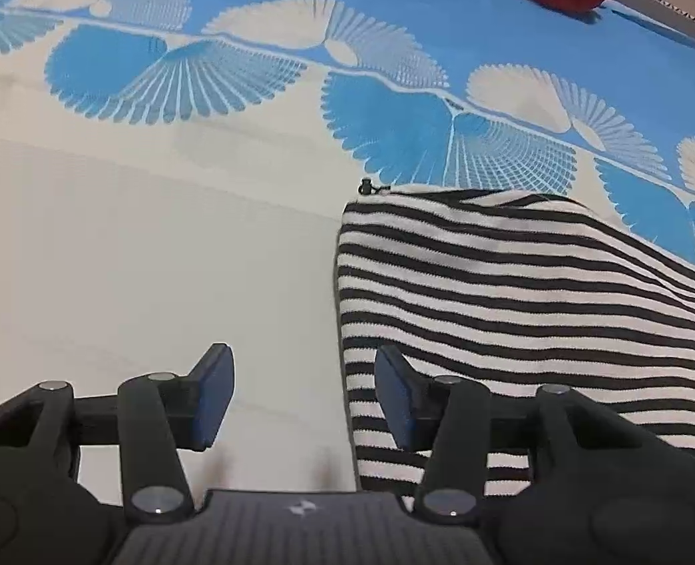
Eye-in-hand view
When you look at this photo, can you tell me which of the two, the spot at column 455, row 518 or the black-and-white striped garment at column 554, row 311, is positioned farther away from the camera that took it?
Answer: the black-and-white striped garment at column 554, row 311
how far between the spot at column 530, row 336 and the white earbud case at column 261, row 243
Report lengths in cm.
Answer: I don't see a white earbud case.
